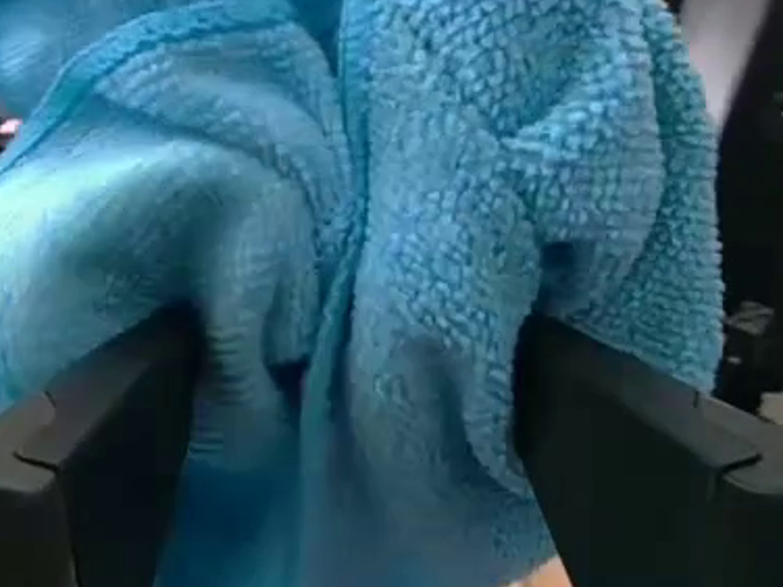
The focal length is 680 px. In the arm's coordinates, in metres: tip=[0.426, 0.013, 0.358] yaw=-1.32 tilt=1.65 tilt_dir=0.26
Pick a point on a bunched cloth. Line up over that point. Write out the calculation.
Bunched cloth: at (350, 217)
Where the gripper would land: (355, 339)
Error right in the picture: about -0.005 m
Error up in the picture: about -0.010 m (measured in the arm's xy plane; from this camera angle, the point appears above the landing spot)
Picture right, in the arm's axes = (cos(yaw), sin(yaw)) = (cos(-1.32), sin(-1.32)) = (0.248, -0.969)
Picture up, in the arm's axes = (-sin(yaw), cos(yaw)) = (0.969, 0.248)
Move = error right * picture right + error up * picture up = -0.005 * (0.248, -0.969) + (-0.010) * (0.969, 0.248) = (-0.011, 0.002) m
New position = tip + move = (0.426, 0.013) + (-0.011, 0.002) = (0.415, 0.015) m
Length of the move = sqrt((-0.011)^2 + 0.002^2) = 0.011 m
Lined up already (within 0.02 m)? 0.011 < 0.02, so yes
